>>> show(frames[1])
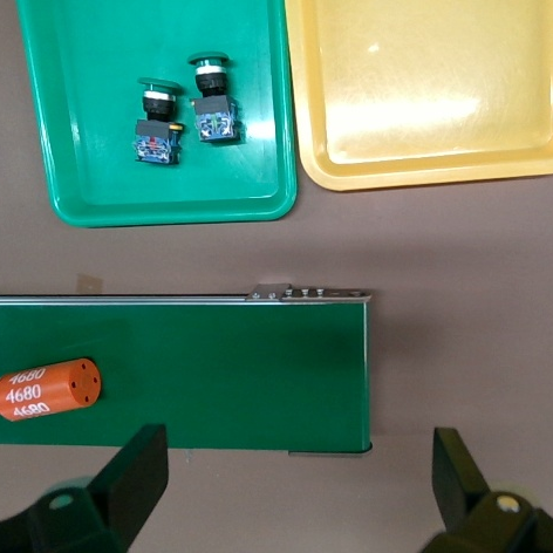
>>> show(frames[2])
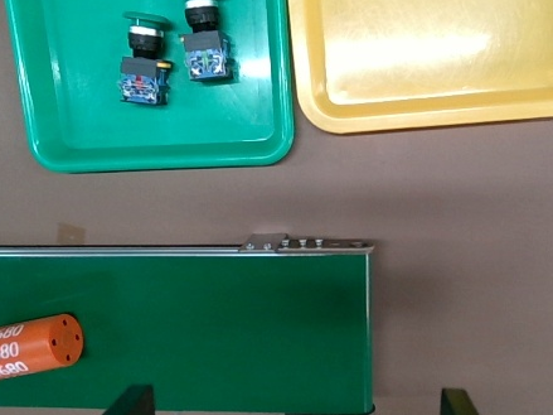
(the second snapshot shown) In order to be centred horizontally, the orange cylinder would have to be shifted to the right.
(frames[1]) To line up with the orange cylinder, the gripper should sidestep left.
